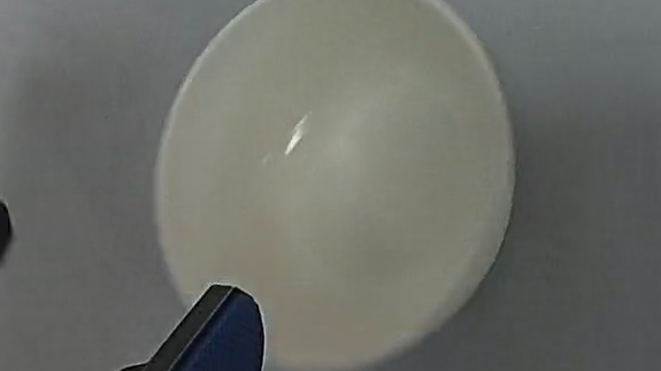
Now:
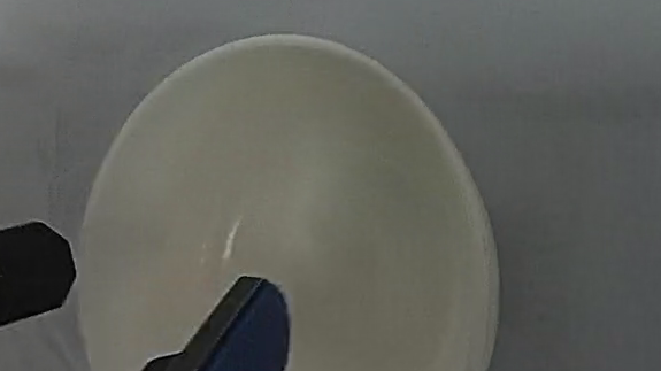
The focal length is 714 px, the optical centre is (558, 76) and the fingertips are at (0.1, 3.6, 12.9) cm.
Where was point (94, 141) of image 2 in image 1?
[158, 79]
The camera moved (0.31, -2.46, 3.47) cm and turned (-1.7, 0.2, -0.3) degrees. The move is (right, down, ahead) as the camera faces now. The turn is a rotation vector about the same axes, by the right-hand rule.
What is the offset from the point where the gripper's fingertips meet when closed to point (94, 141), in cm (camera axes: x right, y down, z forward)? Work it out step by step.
Match in image 1: (158, 79)
Lens distortion: too large to triangulate
Depth by eye ≈ 19.1 cm
Right of the camera ≈ -14.7 cm
Down from the camera ≈ 2.1 cm
Offset = (right, down, depth) - fingertips = (-14.7, 2.1, 19.1) - (0.1, 3.6, 12.9) = (-14.8, -1.5, 6.2) cm
Is that point where the fingertips would close? no
